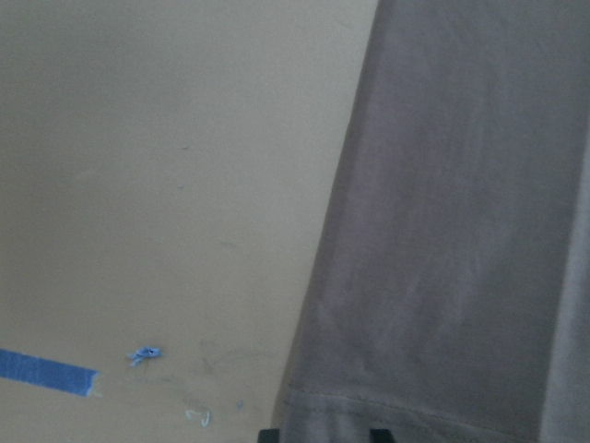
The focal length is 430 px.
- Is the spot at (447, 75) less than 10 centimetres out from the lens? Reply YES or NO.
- NO
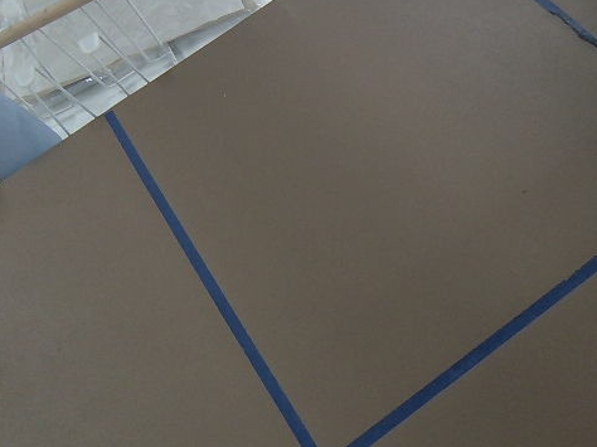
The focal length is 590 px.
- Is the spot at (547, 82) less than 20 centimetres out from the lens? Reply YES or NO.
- NO
